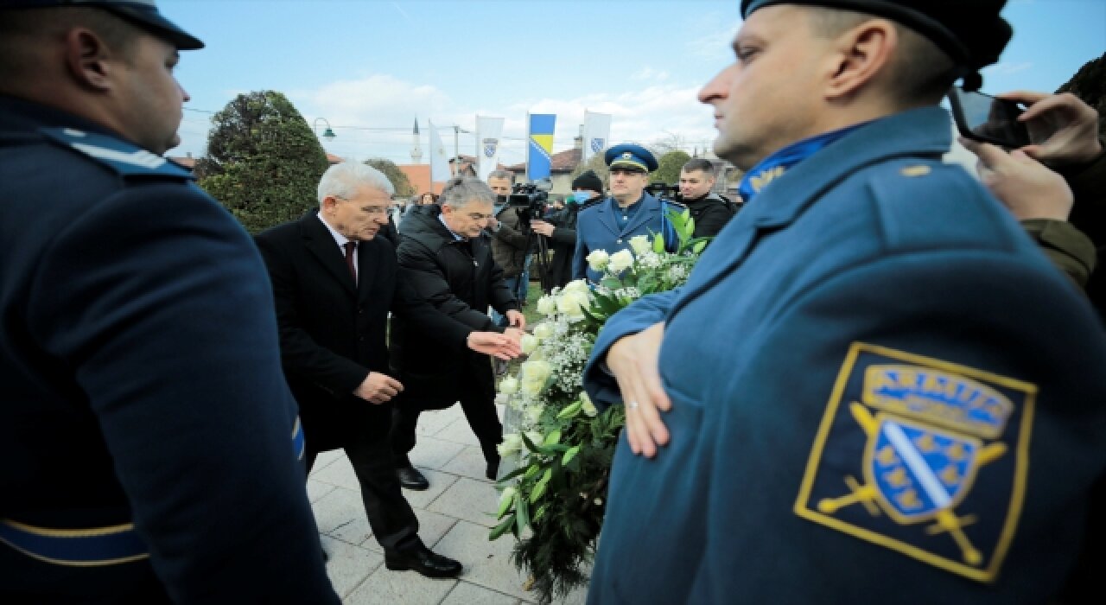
> Whats the length of the black leather shoe at 422,563
[a] 2 ft
[b] 5 ft
[c] 3 ft
[d] 1 ft
[d]
> How far away does the man in black suit at 352,344 sit from the point where this was shot?
[a] 7 ft
[b] 2 ft
[c] 14 ft
[d] 3 ft
[a]
> Would a ruler show the black leather shoe at 422,563 as wider than 0.2 ft?
[a] Yes
[b] No
[a]
> Tell me how long the man in black suit at 352,344 is, end to end.
[a] 3 ft
[b] 5 ft
[c] 1 ft
[d] 2 ft
[b]
